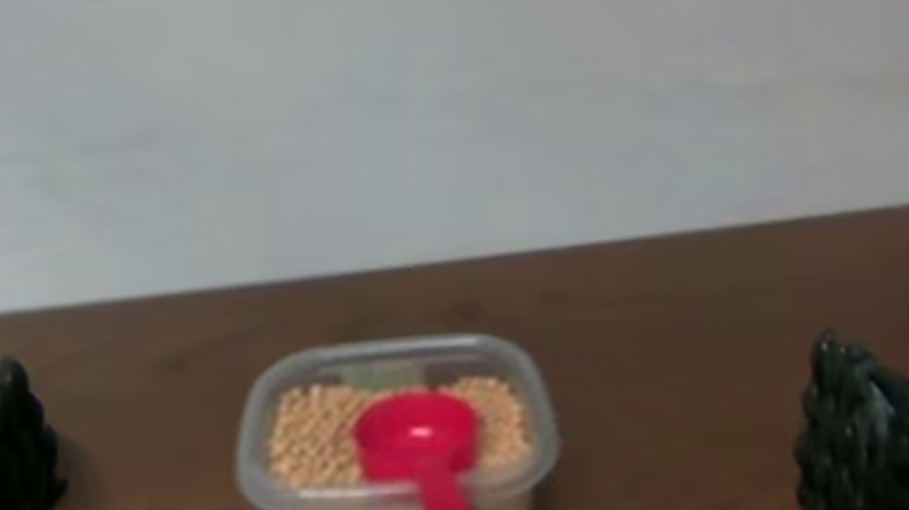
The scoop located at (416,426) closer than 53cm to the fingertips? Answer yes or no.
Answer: yes
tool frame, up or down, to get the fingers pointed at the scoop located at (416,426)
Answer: down
